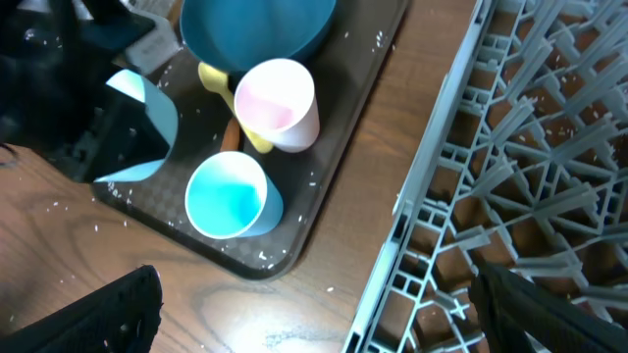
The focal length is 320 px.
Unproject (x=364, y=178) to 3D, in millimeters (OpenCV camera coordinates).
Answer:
(57, 4, 342)

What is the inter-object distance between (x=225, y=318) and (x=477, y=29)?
357 mm

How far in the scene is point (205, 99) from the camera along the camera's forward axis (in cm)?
41.2

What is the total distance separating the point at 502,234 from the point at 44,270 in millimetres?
524

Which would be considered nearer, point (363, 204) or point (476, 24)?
point (476, 24)

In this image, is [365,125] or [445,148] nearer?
[445,148]

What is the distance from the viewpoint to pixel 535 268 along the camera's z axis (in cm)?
27.0

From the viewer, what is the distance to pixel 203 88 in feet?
1.369

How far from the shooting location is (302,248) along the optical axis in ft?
1.101

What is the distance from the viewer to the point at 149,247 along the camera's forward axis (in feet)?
1.228

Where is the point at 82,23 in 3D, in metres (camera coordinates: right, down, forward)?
(-0.158, -0.105, 0.218)

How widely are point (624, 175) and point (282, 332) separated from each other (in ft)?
1.115

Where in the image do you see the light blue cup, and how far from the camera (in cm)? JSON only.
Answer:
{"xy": [228, 197], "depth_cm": 32.8}

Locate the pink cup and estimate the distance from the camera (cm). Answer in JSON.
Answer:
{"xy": [280, 102], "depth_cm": 34.1}

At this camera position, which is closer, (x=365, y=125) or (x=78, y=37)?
(x=78, y=37)

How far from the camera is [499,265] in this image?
0.285 m

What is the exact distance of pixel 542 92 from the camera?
0.316 m

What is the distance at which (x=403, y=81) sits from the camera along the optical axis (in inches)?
14.28

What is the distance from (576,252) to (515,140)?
0.111 m
